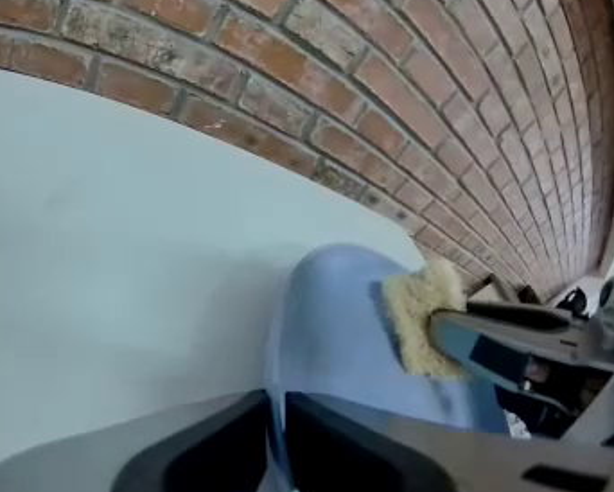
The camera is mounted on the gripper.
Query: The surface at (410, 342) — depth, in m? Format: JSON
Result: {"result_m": 0.194}
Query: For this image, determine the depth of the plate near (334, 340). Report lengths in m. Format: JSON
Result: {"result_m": 0.169}
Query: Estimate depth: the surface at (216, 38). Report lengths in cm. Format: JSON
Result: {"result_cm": 28.4}
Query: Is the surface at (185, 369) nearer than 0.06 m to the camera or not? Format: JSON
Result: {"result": false}
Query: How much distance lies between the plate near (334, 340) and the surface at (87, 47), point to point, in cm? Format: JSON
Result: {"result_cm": 42.4}
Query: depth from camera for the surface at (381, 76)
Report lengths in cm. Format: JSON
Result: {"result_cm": 37.9}
